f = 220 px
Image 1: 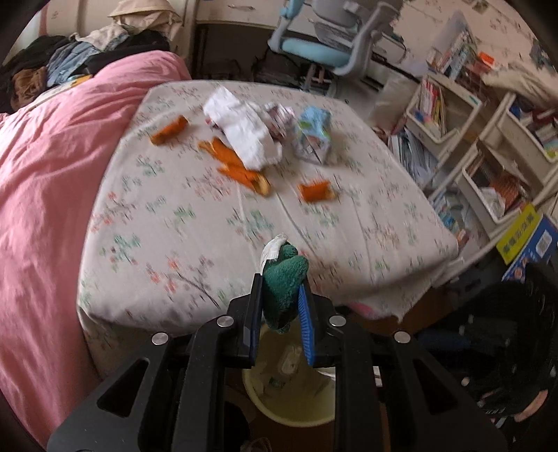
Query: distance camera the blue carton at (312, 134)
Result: 26.2 cm
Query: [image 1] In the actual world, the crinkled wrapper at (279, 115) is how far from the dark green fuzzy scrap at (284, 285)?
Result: 30.0 cm
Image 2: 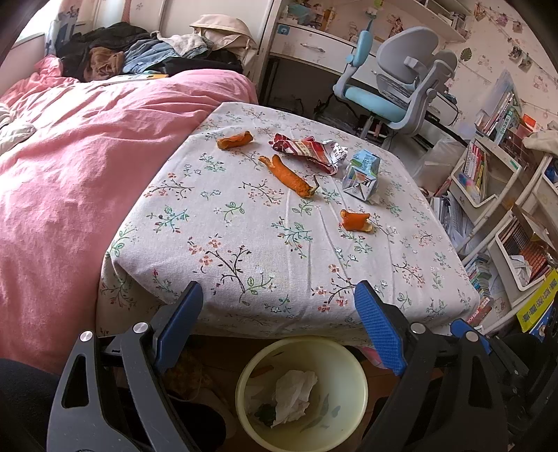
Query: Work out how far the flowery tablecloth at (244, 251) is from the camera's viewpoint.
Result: 19.0 cm
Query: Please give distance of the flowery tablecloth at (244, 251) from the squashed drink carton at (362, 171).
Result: 20.5 cm
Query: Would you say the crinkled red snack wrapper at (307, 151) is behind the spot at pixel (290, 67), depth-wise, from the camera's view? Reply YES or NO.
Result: NO
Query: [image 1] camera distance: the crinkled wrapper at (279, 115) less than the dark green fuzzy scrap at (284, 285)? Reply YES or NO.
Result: NO
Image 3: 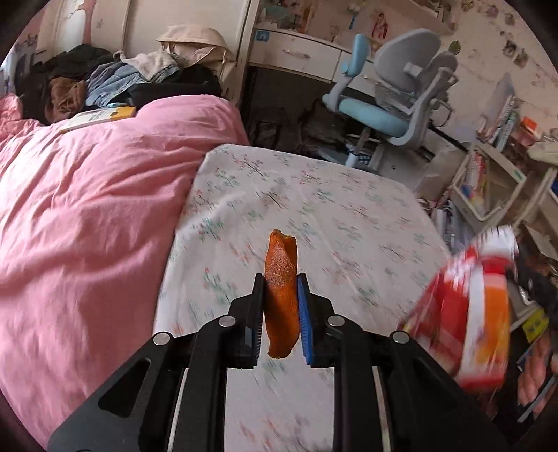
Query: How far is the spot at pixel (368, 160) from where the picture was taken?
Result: 127.6 cm
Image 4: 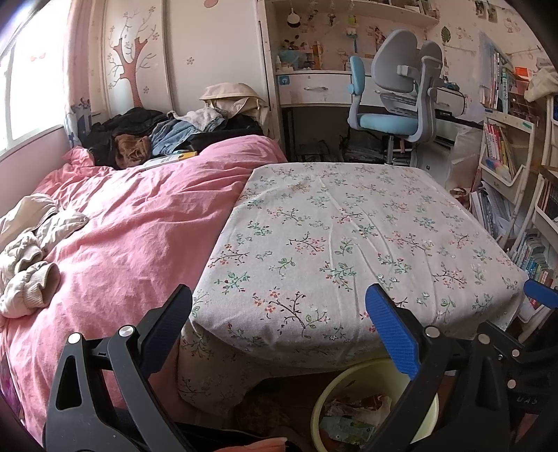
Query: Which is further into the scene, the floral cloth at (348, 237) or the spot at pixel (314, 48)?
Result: The spot at pixel (314, 48)
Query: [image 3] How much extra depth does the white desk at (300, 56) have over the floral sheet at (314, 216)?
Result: 42.9 cm
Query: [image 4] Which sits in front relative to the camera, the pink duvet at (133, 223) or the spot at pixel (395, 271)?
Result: The spot at pixel (395, 271)
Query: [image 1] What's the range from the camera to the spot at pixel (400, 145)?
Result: 81.9 cm
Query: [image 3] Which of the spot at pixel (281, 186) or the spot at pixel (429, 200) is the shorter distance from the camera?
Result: The spot at pixel (281, 186)
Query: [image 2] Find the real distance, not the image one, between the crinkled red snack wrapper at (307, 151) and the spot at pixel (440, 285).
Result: 28.3 cm
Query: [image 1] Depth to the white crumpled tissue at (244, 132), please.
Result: 23.8 cm
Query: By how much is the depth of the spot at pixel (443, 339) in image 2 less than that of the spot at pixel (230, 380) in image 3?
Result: 8.4 cm
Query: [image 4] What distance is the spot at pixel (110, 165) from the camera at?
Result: 83.7 cm
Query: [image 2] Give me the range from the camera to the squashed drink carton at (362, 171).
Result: 28.4 cm
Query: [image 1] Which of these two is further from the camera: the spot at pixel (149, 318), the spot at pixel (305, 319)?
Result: The spot at pixel (149, 318)
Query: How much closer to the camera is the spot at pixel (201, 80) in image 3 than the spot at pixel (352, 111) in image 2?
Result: 79.2 cm
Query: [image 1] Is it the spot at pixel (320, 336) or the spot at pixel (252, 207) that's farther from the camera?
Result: The spot at pixel (252, 207)
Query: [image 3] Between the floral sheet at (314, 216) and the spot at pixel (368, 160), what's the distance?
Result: 117.2 cm
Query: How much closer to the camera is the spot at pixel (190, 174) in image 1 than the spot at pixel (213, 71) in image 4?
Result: 72.9 cm
